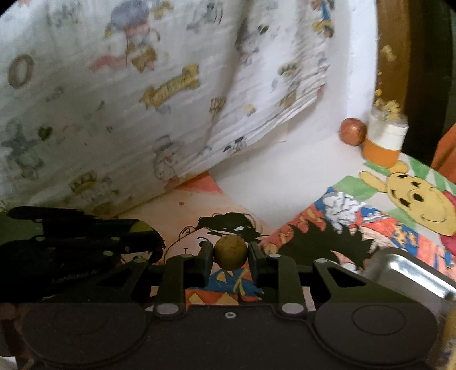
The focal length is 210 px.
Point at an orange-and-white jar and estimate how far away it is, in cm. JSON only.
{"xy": [383, 142], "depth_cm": 30.9}
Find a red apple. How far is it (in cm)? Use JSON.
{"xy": [352, 131], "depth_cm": 38.7}
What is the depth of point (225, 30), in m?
0.191
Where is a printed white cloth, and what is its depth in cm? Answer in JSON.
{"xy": [157, 100], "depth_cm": 20.1}
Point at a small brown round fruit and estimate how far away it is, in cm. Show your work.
Location: (231, 252)
Endpoints: (230, 234), (230, 270)
Span in pixels = 270 - 234 = 36 px
Actual span ≈ 2.3 cm
Depth = focal length × actual span / span in pixels = 210 × 2.3 / 36 = 13.4 cm
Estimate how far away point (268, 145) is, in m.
0.370
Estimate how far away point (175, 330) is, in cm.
4.7
